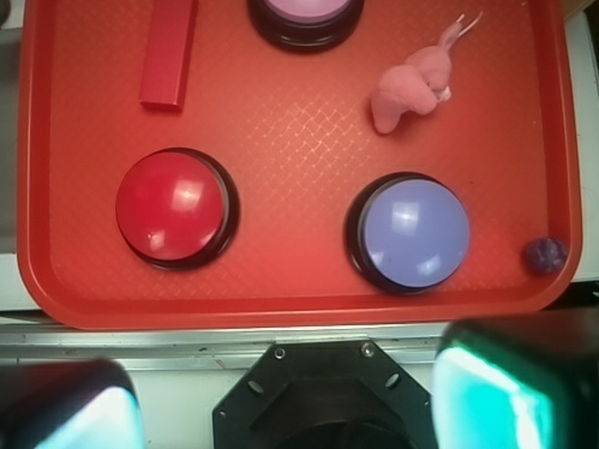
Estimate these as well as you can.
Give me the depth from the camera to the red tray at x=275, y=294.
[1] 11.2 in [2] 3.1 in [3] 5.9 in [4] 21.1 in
[1] 11.2 in

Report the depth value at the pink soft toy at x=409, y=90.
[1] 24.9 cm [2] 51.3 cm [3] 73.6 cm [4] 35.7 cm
[1] 24.9 cm

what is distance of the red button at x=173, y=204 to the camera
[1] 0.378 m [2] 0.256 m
[2] 0.256 m

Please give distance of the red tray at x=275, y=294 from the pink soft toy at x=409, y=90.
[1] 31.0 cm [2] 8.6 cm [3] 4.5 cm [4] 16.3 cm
[4] 16.3 cm

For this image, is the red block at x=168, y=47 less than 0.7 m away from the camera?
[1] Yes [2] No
[1] Yes

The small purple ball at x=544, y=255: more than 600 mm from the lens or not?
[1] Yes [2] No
[2] No

